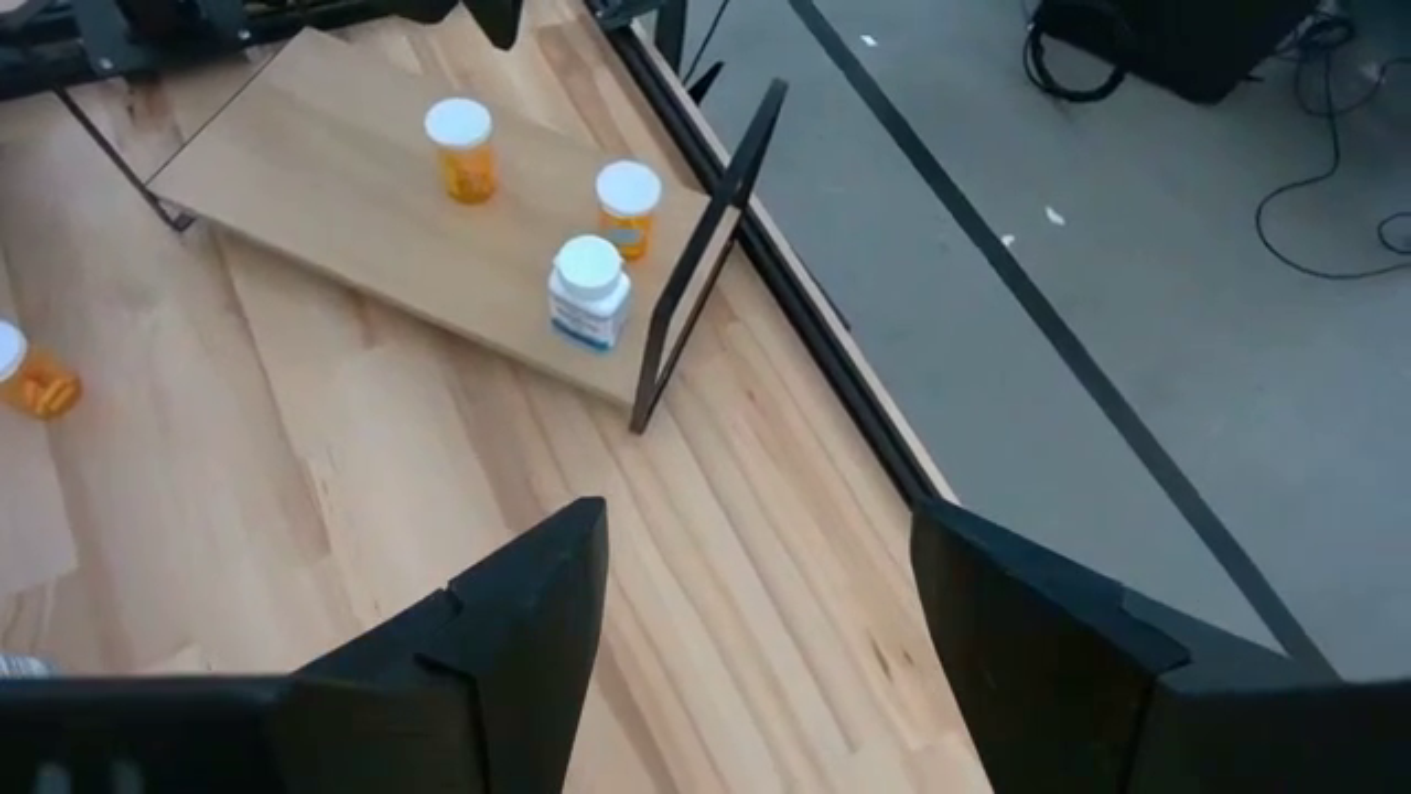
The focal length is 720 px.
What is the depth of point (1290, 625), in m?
1.509
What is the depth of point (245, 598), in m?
0.462
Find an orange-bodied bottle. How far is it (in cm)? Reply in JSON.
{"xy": [40, 387], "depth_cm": 47.4}
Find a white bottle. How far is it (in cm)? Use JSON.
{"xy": [589, 285], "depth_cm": 44.7}
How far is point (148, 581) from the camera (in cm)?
45.7
